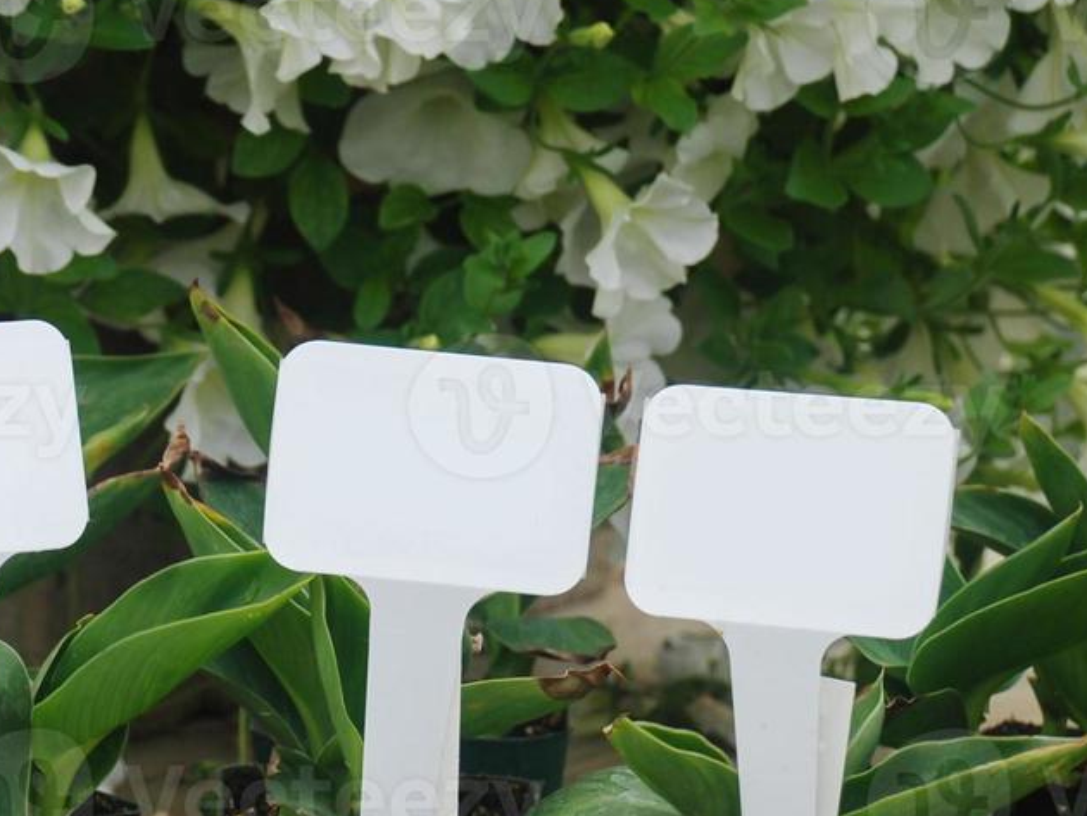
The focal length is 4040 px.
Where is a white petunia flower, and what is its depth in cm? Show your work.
Location: (433, 140)
Endpoints: (347, 125), (534, 156)
Span in the image = sqrt((534 - 347)^2 + (156 - 125)^2) = 190 px
Physical span ≈ 6.3 cm
Distance = focal length * physical span / span in the image = 4040 * 6.3 / 190 = 134.0 cm
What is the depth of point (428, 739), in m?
1.008
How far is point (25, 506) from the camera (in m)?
1.014
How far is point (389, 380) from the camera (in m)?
1.009
